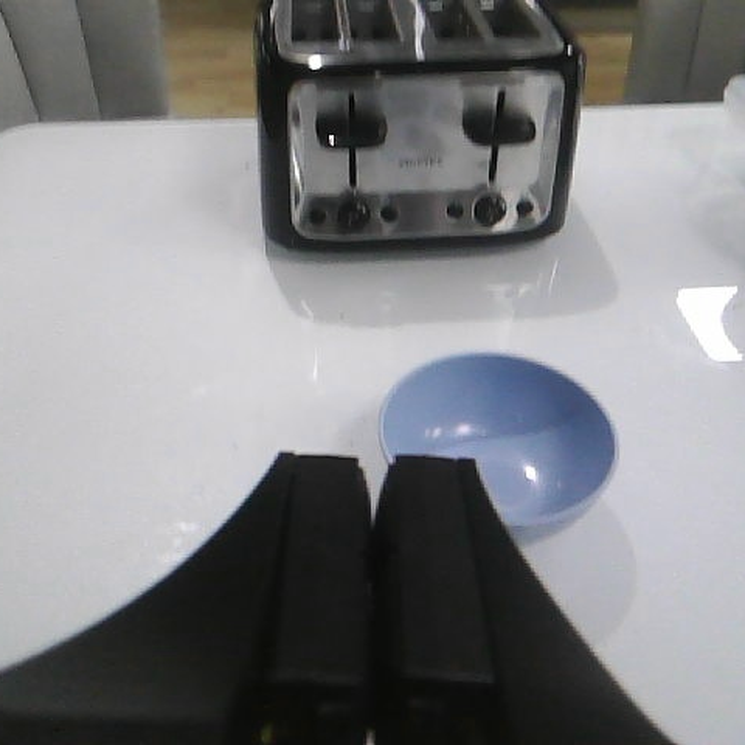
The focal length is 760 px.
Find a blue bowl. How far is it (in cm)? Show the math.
Position in the image: (536, 433)
Edge pixels: (405, 377), (599, 485)
Size in the image = √((599 - 405)² + (485 - 377)²) = 222 px
True size ≈ 12.8 cm
Depth = focal length × true size / size in the image = 760 × 12.8 / 222 = 43.8 cm
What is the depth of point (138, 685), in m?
0.062
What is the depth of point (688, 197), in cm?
73.7
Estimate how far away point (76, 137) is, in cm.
83.4
